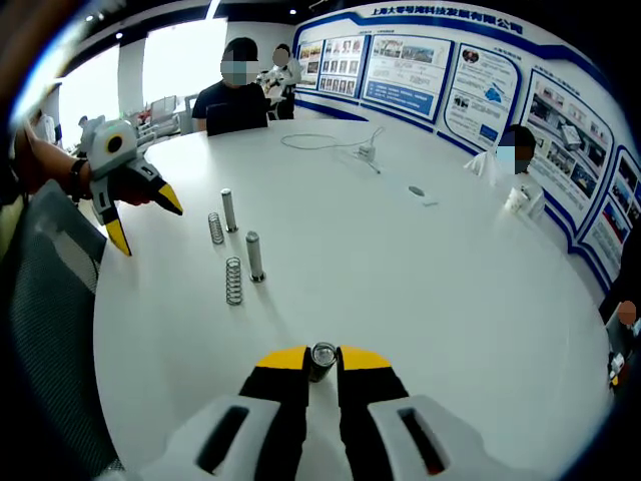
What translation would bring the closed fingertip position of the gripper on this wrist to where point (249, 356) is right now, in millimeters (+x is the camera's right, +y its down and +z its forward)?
(-66, 28, 26)

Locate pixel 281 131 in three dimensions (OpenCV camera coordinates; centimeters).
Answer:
(-14.4, -39.8, 63.6)

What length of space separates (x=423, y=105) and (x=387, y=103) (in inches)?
21.07

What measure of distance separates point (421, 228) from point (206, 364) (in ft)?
1.105

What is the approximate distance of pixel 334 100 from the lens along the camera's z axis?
9.258 feet

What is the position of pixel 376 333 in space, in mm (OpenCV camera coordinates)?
(49, 80, 183)

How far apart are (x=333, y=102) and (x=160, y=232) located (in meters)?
3.539

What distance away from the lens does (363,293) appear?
21.5 centimetres

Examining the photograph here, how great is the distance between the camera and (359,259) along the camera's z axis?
250mm

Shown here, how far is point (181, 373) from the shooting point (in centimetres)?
12.5

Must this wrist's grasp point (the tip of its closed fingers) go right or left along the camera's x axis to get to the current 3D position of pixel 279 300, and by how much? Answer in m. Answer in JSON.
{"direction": "left", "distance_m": 0.046}

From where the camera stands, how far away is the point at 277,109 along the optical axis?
202.1cm

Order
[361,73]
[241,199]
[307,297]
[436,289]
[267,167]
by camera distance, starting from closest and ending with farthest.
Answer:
[307,297]
[436,289]
[241,199]
[267,167]
[361,73]

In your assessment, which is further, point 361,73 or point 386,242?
point 361,73

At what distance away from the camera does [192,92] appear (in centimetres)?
263.8

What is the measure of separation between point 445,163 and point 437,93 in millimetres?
1636

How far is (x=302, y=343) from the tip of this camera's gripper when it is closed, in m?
0.052

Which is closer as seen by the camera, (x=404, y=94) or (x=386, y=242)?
(x=386, y=242)

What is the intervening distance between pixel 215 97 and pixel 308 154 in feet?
2.583

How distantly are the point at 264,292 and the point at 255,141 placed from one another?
503 mm

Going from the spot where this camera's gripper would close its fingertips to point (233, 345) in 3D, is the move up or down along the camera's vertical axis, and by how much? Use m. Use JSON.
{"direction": "down", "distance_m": 0.022}

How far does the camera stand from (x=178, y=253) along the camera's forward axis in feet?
0.709

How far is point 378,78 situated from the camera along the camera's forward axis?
6.506 feet

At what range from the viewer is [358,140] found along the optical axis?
652mm

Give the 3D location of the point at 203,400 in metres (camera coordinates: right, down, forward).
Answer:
(-0.095, 0.121, 0.114)

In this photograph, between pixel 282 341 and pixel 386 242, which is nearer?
pixel 282 341

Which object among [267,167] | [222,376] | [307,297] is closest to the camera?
[222,376]
